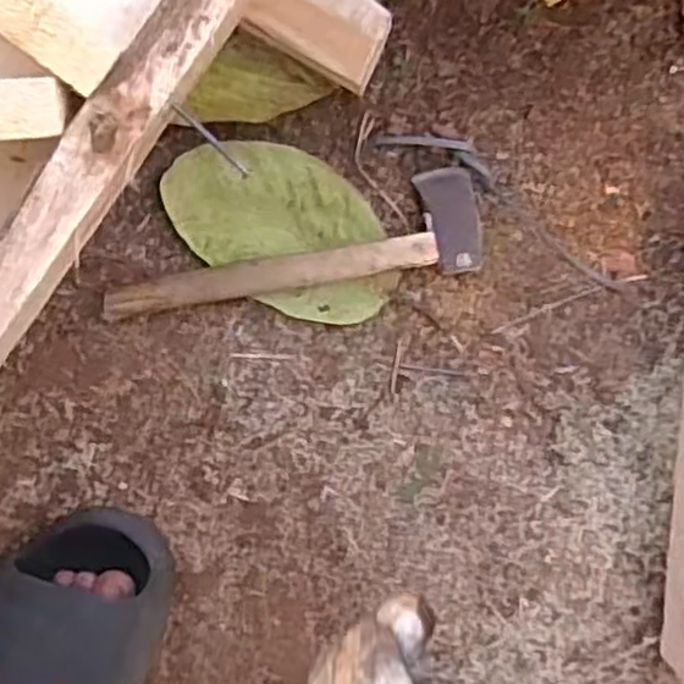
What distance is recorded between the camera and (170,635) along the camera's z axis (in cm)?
63.8

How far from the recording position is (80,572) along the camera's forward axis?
0.596 meters

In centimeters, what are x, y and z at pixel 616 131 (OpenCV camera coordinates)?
(20.1, -15.4, 61.0)

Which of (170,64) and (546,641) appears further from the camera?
(546,641)

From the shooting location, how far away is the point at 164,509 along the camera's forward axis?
2.045 feet

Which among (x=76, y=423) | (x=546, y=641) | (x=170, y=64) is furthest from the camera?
(x=546, y=641)

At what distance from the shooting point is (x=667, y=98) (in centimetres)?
61.1

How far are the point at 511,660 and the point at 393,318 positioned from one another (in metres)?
0.276

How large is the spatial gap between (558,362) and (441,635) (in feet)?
0.739

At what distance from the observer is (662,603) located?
66.7 cm

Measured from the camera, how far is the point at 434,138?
0.598m

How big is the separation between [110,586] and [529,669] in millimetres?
320

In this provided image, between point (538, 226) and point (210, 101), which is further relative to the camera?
point (538, 226)

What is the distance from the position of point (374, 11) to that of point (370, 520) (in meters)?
0.364

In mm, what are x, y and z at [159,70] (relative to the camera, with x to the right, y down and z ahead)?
(-106, -158, 474)

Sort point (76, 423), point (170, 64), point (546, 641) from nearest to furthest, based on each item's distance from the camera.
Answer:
1. point (170, 64)
2. point (76, 423)
3. point (546, 641)

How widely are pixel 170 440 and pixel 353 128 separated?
0.850ft

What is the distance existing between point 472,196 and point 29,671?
0.455 meters

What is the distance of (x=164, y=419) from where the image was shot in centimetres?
60.8

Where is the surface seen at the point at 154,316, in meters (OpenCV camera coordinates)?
(-0.132, -0.018, 0.593)

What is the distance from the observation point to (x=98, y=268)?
1.920 feet

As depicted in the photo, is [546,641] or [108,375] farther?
[546,641]

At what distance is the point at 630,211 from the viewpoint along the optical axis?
61.8 cm
